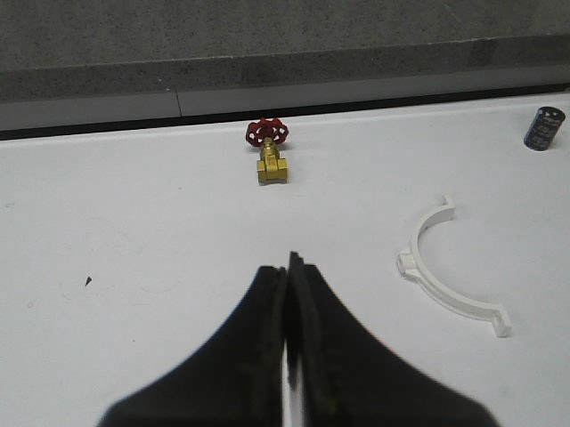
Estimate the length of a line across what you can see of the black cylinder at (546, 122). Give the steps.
Physical span: about 5.1 cm
Edge pixels: (534, 149), (554, 108)
Span in the image = sqrt((554 - 534)^2 + (149 - 108)^2) = 46 px
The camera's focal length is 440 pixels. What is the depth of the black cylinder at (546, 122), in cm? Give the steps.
Depth = focal length * physical span / span in the image = 440 * 5.1 / 46 = 48.8 cm
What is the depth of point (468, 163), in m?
0.52
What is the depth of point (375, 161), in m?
0.52
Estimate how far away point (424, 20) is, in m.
0.56
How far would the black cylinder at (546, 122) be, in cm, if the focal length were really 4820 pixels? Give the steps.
Depth = focal length * physical span / span in the image = 4820 * 5.1 / 46 = 534.4 cm
